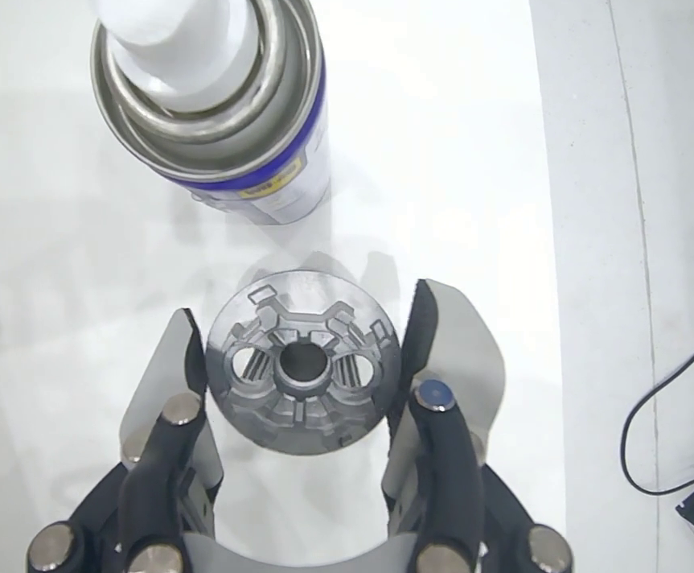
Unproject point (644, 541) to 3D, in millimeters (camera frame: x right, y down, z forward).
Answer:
(666, 572, 858)

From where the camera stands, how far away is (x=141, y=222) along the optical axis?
0.17 meters

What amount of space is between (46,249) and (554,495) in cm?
26.0

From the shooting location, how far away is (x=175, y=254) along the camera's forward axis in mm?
168

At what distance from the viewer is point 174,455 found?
0.235 feet

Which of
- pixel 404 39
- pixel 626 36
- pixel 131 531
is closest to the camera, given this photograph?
pixel 131 531

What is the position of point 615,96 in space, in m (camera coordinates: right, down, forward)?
(0.523, -0.366, 0.768)

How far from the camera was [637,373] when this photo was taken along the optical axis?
81.7 centimetres

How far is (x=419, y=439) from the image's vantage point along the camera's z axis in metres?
0.07

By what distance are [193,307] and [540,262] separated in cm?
15.3

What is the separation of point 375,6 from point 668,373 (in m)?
0.98

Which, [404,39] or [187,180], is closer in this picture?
[187,180]

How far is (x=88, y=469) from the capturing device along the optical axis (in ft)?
0.59

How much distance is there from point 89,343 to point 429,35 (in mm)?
202

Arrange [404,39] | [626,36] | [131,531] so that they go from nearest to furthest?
[131,531] < [404,39] < [626,36]

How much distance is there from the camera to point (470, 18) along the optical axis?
157 millimetres

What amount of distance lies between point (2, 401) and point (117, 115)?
190 mm

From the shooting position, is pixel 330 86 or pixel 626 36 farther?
pixel 626 36

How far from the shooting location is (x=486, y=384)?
8.8 cm

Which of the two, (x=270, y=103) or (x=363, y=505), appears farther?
(x=363, y=505)

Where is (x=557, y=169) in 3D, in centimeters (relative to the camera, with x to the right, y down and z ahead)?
(40.8, -22.1, 77.6)

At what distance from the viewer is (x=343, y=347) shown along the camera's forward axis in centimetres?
10.3

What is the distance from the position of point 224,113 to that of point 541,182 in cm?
14.2
